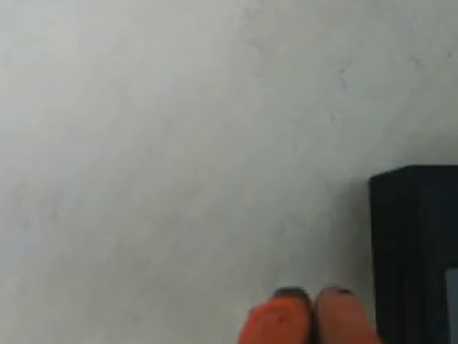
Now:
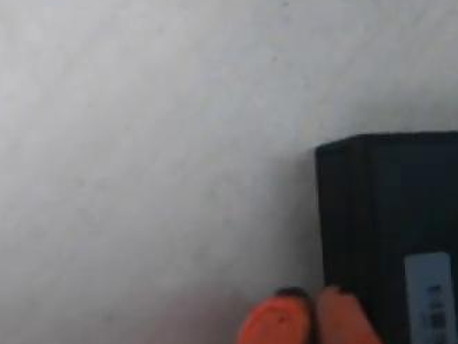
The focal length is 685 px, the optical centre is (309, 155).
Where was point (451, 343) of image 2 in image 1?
out of view
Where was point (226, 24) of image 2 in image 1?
[294, 88]
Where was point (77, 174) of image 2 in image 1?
[175, 209]
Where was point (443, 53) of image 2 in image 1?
out of view
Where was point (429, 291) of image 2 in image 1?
out of view
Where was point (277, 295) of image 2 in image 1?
on the gripper
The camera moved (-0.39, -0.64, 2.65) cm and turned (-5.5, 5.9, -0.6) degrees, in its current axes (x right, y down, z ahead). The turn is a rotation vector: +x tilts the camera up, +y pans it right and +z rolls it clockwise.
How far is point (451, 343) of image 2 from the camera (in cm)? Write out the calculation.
In image 1: out of view, so can't triangulate
Estimated depth: about 11.2 cm
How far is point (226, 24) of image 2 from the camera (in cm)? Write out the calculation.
In image 1: (294, 88)
Lens distortion: small
With the camera's turn undone = (294, 88) rotated by (5.5, -5.9, 0.6) degrees = (223, 19)
Shift in y = 19 - 24 = -5 px, too small to triangulate
Estimated depth: about 13.7 cm
